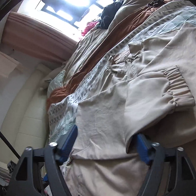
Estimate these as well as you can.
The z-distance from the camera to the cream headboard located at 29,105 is 41 inches.
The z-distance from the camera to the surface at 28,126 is 34 inches.
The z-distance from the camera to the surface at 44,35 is 40 inches.
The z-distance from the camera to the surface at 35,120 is 37 inches.
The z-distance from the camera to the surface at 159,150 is 2 inches.
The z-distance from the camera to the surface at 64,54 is 50 inches.
